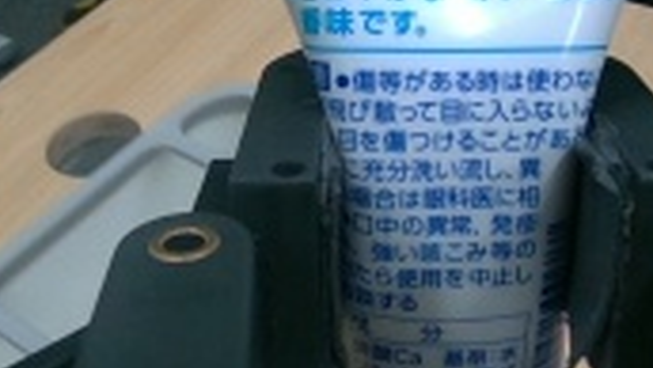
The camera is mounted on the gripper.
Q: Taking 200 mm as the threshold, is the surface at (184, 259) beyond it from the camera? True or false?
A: false
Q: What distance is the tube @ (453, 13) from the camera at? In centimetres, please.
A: It's 8.4 cm away.
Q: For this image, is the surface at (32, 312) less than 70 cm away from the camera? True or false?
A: true
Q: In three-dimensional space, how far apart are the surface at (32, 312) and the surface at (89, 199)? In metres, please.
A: It's about 0.061 m.
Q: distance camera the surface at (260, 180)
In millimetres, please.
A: It's 80 mm away.
